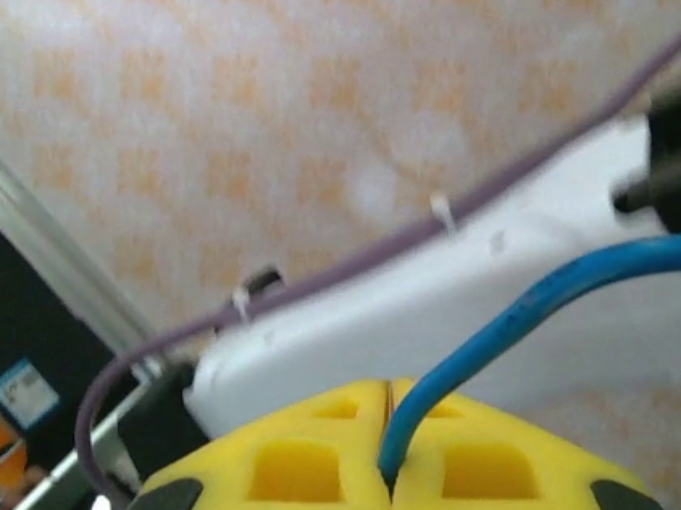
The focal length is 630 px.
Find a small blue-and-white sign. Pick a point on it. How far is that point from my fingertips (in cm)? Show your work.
Where the fingertips would meet: pixel (397, 411), depth ≈ 9.3 cm
Small blue-and-white sign: pixel (23, 392), depth ≈ 72.8 cm
Ahead = object depth − fingertip depth = 72.8 − 9.3 = 63.5 cm
Right of the fingertips ≈ -43.4 cm
Down from the fingertips ≈ 22.0 cm
Total distance = √(ahead² + right² + down²) = √(63.5² + (-43.4)² + 22.0²) = 80.0 cm
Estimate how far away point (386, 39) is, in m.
0.555
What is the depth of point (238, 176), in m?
0.609
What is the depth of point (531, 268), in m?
0.165
